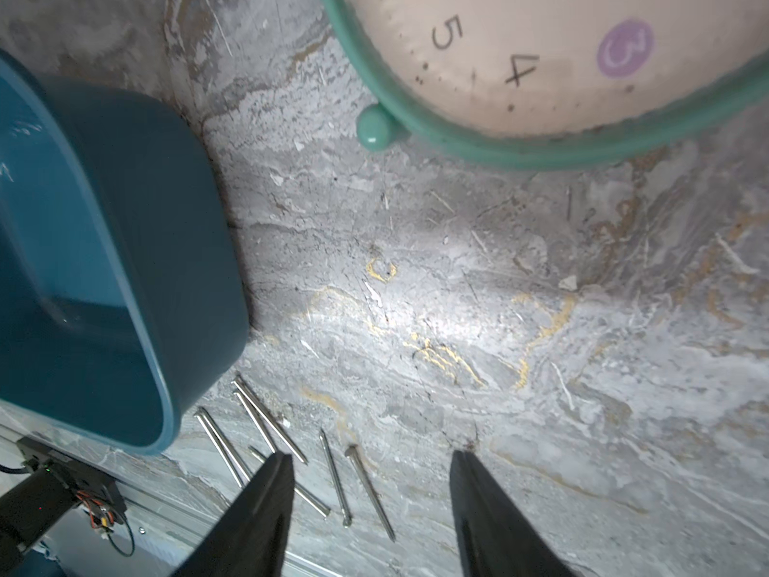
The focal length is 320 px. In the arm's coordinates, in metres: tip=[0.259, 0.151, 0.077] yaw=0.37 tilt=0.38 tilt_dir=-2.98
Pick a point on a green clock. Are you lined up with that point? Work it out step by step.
Green clock: at (539, 85)
Spot straight below the gripper: (435, 346)
Gap right in the image ≈ 0.027 m
Gap up in the image ≈ 0.096 m
Image right, in the arm's axes = (cos(yaw), sin(yaw)) = (cos(0.37), sin(0.37)) = (0.932, 0.362)
Image up, in the arm's axes = (-sin(yaw), cos(yaw)) = (-0.362, 0.932)
Move = gap right · image right + gap up · image up = 0.027 · (0.932, 0.362) + 0.096 · (-0.362, 0.932) = (-0.010, 0.099) m
Target = tip + move = (0.259, 0.151) + (-0.010, 0.099) = (0.249, 0.250) m
Distance to move = √((-0.010)² + 0.099²) = 0.100 m
Lined up (within 0.02 m)? 0.100 ≥ 0.02, so no
